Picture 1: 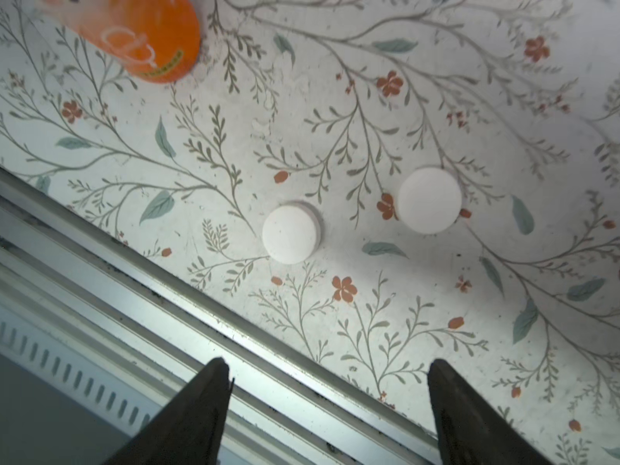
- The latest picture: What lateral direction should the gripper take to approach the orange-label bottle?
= left
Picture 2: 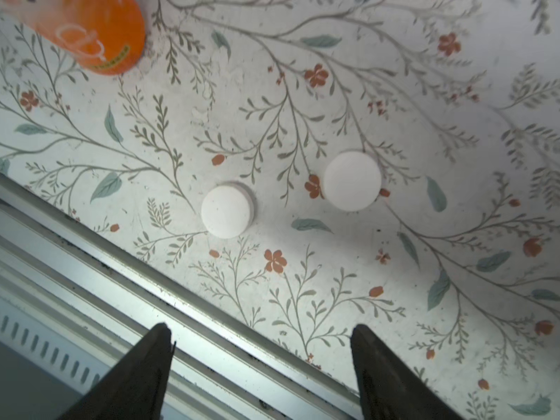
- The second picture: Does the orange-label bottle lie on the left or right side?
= left
